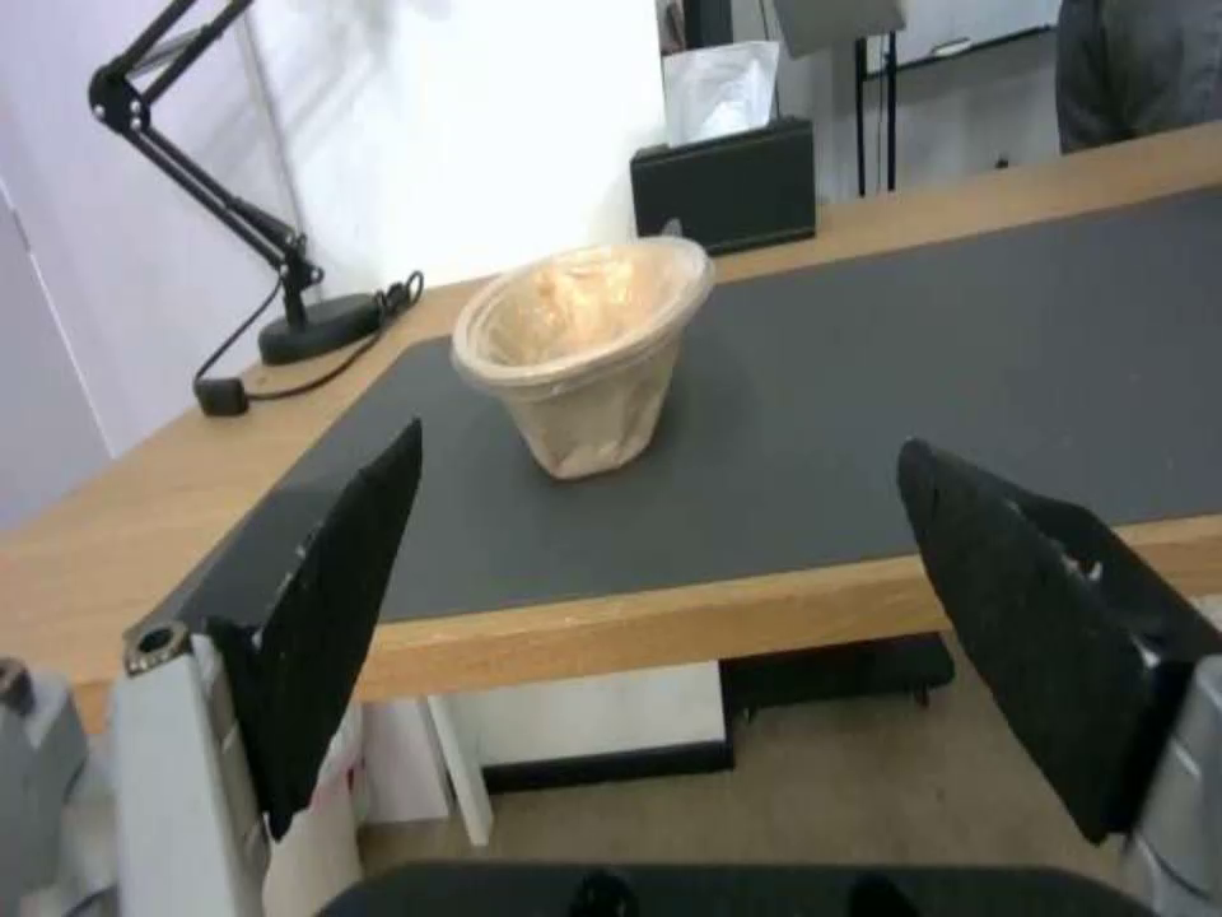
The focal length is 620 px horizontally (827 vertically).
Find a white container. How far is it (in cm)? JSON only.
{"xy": [574, 403], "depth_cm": 30.6}
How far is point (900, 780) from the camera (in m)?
1.099
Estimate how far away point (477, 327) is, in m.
0.364
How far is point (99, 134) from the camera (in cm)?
86.3
